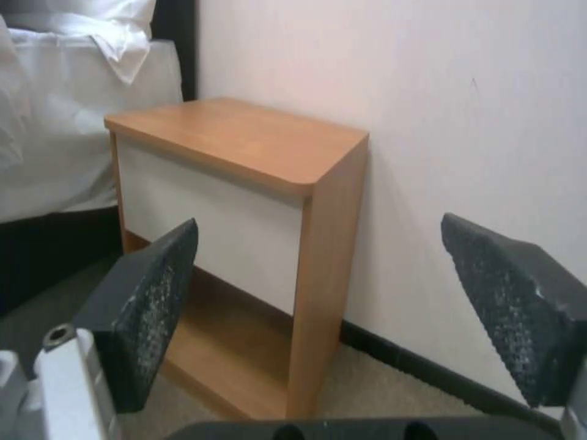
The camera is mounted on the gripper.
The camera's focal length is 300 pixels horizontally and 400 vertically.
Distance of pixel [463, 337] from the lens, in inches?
The depth is 27.4 in.

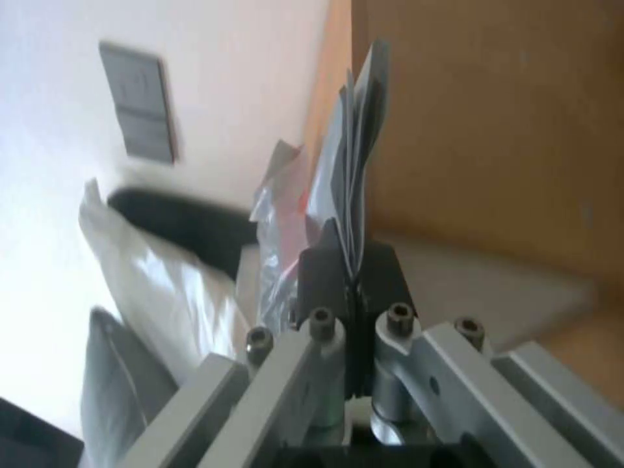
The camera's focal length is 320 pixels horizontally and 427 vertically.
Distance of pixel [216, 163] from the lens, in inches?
The depth is 24.7 in.

